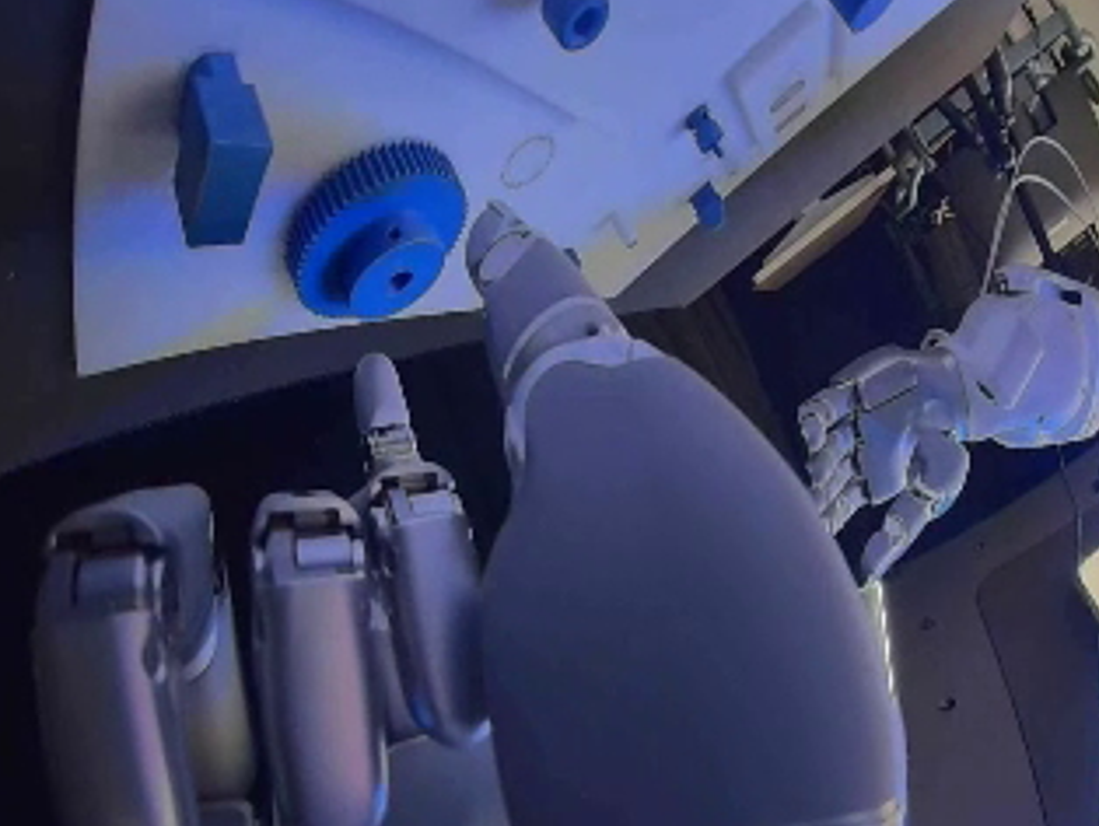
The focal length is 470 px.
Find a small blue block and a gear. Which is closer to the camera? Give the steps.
Small blue block: pixel (225, 131), depth ~ 6.6 cm
Gear: pixel (369, 239), depth ~ 12.9 cm
Depths: 6.6 < 12.9
Answer: small blue block
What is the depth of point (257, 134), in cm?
6.9
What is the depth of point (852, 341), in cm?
213.3
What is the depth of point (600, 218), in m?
0.254
